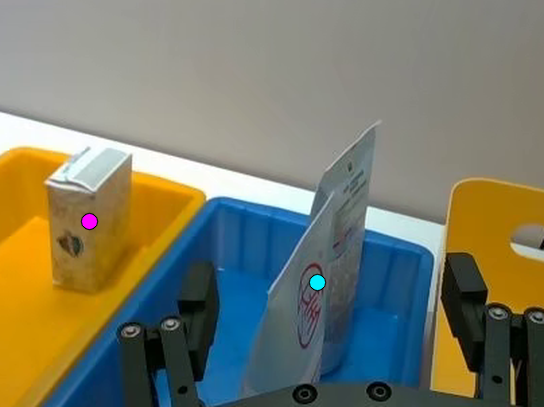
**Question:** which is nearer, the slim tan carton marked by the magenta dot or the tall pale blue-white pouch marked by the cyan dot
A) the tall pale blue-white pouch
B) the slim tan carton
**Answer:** A

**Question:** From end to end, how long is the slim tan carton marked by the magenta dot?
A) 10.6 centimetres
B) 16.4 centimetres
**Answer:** A

